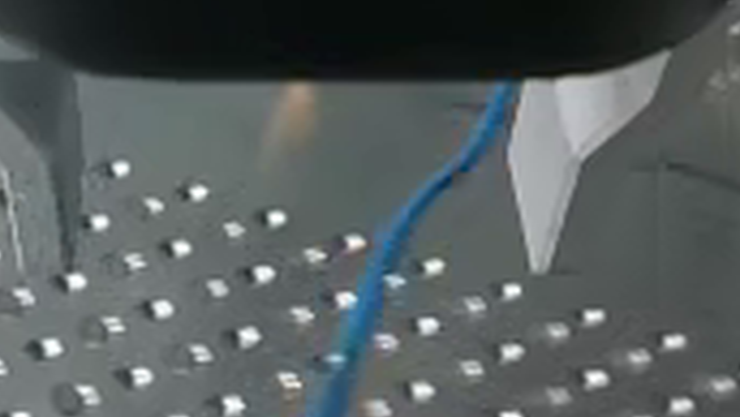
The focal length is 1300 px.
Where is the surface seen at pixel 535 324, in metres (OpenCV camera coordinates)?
(0.039, 0.028, 0.319)

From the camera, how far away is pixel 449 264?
0.325m

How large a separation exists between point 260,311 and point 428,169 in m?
0.075

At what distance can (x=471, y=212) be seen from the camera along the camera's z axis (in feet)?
1.119

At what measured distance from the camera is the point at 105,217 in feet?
0.988

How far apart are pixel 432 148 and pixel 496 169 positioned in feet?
0.059

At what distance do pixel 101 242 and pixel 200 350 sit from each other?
36mm

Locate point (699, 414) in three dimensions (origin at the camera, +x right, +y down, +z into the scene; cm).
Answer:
(7.5, 4.7, 31.4)

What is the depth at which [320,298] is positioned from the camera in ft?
0.996

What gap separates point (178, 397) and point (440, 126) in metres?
0.125

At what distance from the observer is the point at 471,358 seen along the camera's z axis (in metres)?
0.305

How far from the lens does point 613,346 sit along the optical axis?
0.322 m

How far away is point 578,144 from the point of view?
6.19 inches

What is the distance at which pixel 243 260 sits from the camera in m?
0.305

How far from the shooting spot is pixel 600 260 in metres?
0.343

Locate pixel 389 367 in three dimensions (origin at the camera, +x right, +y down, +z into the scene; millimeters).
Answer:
(4, 35, 295)
